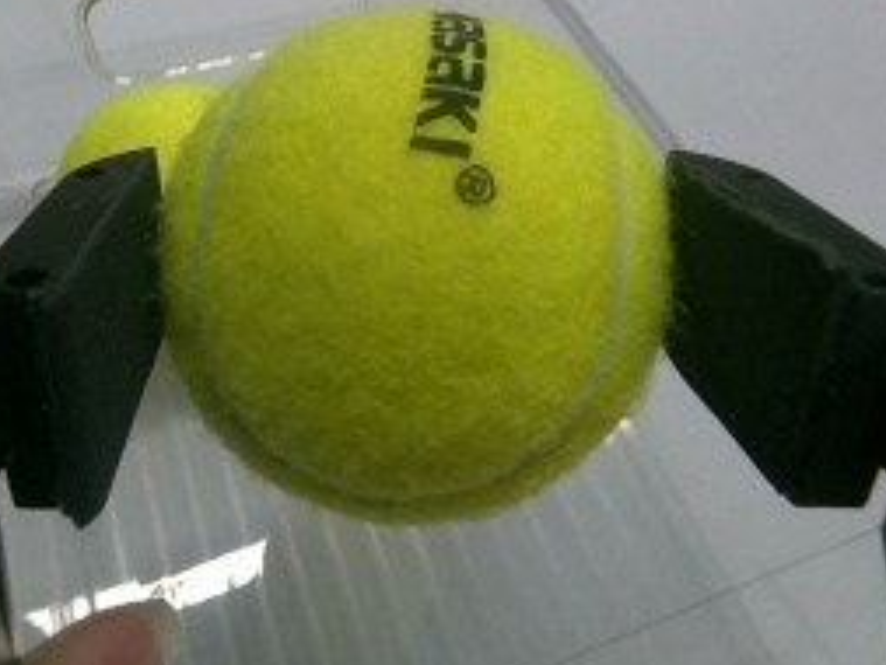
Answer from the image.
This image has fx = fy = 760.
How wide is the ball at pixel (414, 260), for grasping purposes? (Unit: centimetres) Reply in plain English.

The ball at pixel (414, 260) has a width of 6.5 centimetres.

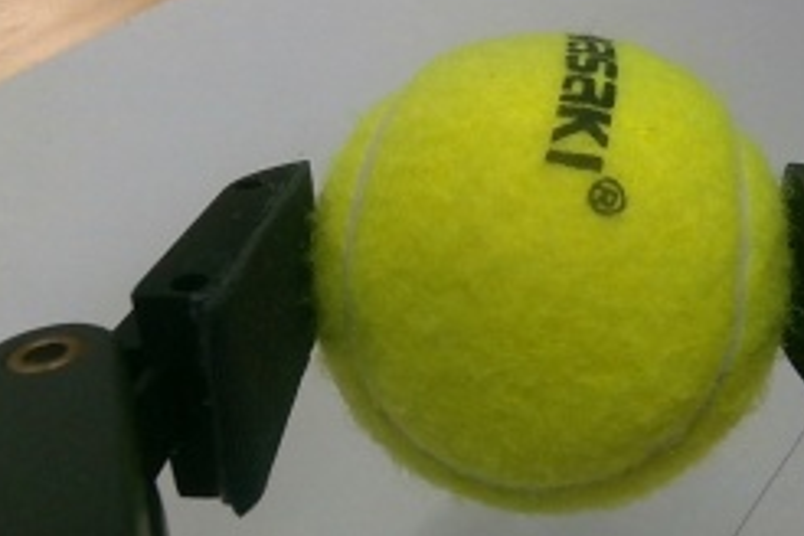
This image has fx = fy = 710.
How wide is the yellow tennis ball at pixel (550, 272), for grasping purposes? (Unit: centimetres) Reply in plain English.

The yellow tennis ball at pixel (550, 272) has a width of 6.6 centimetres.

